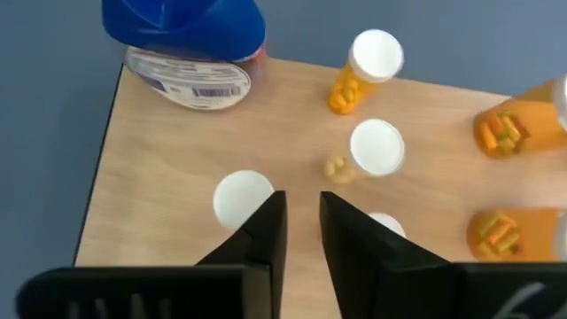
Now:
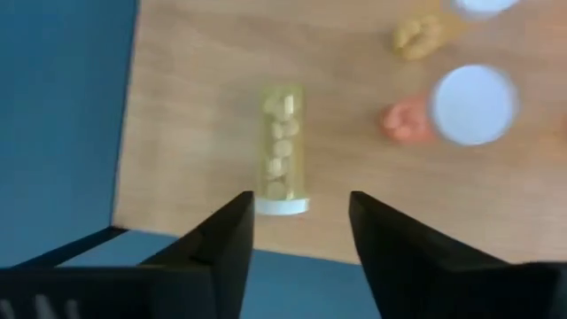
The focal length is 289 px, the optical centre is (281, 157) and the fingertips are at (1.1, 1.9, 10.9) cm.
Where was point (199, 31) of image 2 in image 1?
[162, 159]
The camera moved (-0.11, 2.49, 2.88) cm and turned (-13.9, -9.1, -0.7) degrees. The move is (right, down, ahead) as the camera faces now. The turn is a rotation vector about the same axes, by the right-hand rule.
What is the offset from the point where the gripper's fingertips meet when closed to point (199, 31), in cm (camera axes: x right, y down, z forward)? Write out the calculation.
Same point in image 1: (162, 159)
Lens distortion: small
Corrected for the turn = (162, 159) rotated by (13.9, 9.1, 0.7) degrees = (211, 88)
Parallax in y = 88 - 31 = 57 px
Pixels from centre = 88 - 157 = -69 px
Depth = (focal length * move down - pixels from centre * move ahead) / parallax = (289 * 2.49 - (-69) * 2.88) / 57 = (719.61 - (-198.72)) / 57 = 918.33 / 57 = 16.1 cm
Right of the camera = (x - centre x) * depth / focal length = (199 - 281) * 16.1 / 289 = -4.6 cm
Down from the camera = (y - centre y) * depth / focal length = (31 - 157) * 16.1 / 289 = -7.0 cm
Offset = (right, down, depth) - fingertips = (-4.6, -7.0, 16.1) - (1.1, 1.9, 10.9) = (-5.7, -8.9, 5.2) cm
Between the fingers? no
